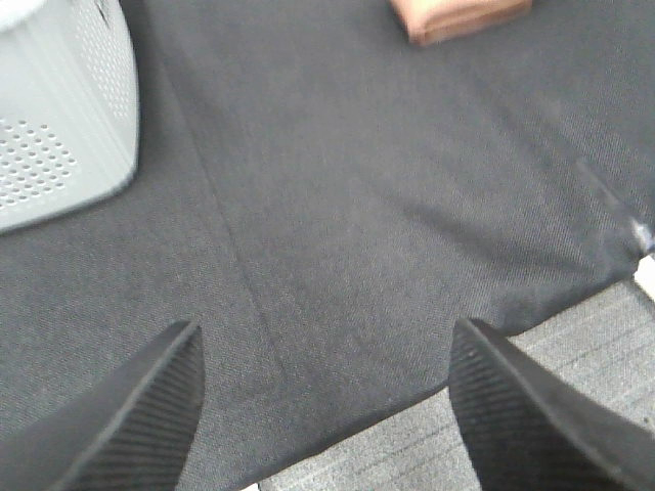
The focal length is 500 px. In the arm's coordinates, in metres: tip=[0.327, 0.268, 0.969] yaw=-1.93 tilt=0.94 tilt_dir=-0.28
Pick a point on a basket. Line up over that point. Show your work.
Basket: at (60, 124)
Spot straight below the gripper: (356, 473)
Gap right in the picture: about -0.188 m
Gap up in the picture: about 0.203 m
Picture right, in the arm's axes = (cos(yaw), sin(yaw)) = (cos(-1.93), sin(-1.93)) = (-0.352, -0.936)
Picture up, in the arm's axes = (-sin(yaw), cos(yaw)) = (0.936, -0.352)
Move = gap right * picture right + gap up * picture up = -0.188 * (-0.352, -0.936) + 0.203 * (0.936, -0.352) = (0.256, 0.105) m
Target = tip + move = (0.327, 0.268) + (0.256, 0.105) = (0.583, 0.373) m
Length of the move = sqrt(0.256^2 + 0.105^2) = 0.277 m
Lined up to begin with (within 0.02 m)? 0.277 >= 0.02, so no
